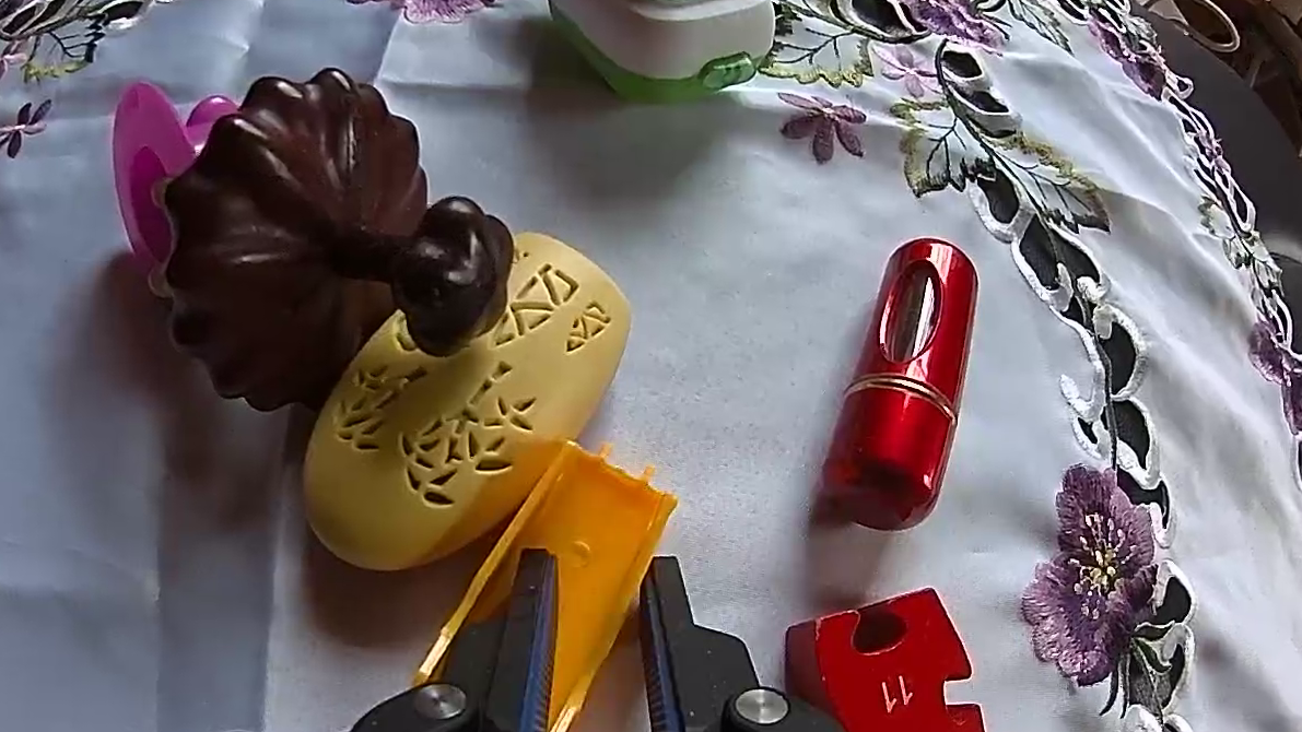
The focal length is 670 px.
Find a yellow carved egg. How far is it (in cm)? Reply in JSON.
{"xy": [424, 450], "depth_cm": 10.9}
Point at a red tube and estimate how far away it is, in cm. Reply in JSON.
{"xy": [899, 410], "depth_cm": 12.5}
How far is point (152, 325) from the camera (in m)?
0.134
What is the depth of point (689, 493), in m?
0.136
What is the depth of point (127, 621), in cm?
10.9
